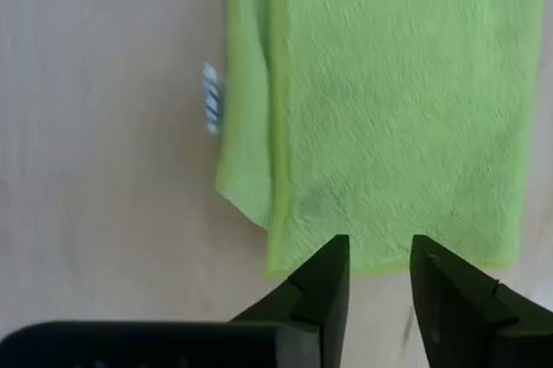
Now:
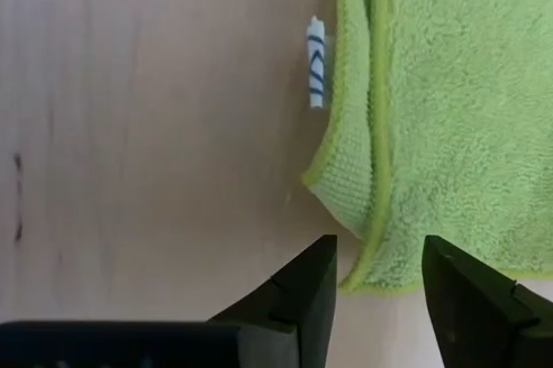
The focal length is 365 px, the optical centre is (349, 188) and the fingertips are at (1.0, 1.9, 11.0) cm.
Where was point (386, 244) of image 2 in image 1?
[291, 238]
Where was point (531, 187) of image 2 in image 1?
[449, 186]
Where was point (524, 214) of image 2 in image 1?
[444, 210]
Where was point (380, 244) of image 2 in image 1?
[285, 237]
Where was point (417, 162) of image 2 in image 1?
[319, 169]
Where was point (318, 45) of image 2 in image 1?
[211, 86]
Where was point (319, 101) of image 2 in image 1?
[215, 129]
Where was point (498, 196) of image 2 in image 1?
[413, 195]
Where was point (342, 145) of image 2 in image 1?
[241, 159]
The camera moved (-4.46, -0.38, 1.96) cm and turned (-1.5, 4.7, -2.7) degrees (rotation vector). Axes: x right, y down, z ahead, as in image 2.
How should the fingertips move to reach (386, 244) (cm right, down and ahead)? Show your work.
Same point in image 1: (291, 238)
Lens distortion: small
Without the rotation = (291, 238) rotated by (1.5, -4.7, 2.7) degrees = (258, 226)
Disparity in x = 258 − 386 = -128 px
Pixels from centre = 258 − 349 = -91 px
Depth = (focal length × move right − pixels from centre × move ahead) / disparity = (365 × (-4.46) − (-91) × 1.96) / (-128) = (-1627.9 − (-178.36)) / (-128) = -1449.54 / (-128) = 11.3 cm
Right of the camera = (x − centre x) × depth / focal length = (386 − 349) × 11.3 / 365 = 1.1 cm
Down from the camera = (y − centre y) × depth / focal length = (244 − 188) × 11.3 / 365 = 1.7 cm
Offset = (right, down, depth) − fingertips = (1.1, 1.7, 11.3) − (1.0, 1.9, 11.0) = (0.1, -0.2, 0.3) cm
Is that point where the fingertips would close? yes
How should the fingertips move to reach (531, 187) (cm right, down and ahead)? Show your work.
Same point in image 1: (449, 186)
Lens distortion: small
Without the rotation = (449, 186) rotated by (1.5, -4.7, 2.7) degrees = (418, 180)
Disparity in x = 418 − 531 = -113 px
Pixels from centre = 418 − 349 = 69 px
Depth = (focal length × move right − pixels from centre × move ahead) / disparity = (365 × (-4.46) − 69 × 1.96) / (-113) = (-1627.9 − 135.24) / (-113) = -1763.14 / (-113) = 15.6 cm
Right of the camera = (x − centre x) × depth / focal length = (531 − 349) × 15.6 / 365 = 7.8 cm
Down from the camera = (y − centre y) × depth / focal length = (187 − 188) × 15.6 / 365 = 0.0 cm
Offset = (right, down, depth) − fingertips = (7.8, 0.0, 15.6) − (1.0, 1.9, 11.0) = (6.8, -1.9, 4.6) cm
Is that point where the fingertips would close? no
